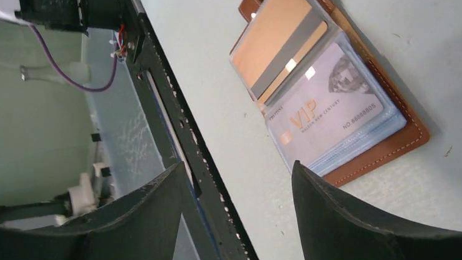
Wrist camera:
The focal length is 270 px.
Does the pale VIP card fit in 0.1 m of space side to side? yes
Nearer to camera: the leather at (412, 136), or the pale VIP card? the leather
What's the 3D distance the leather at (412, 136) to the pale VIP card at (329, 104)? 0.053 m
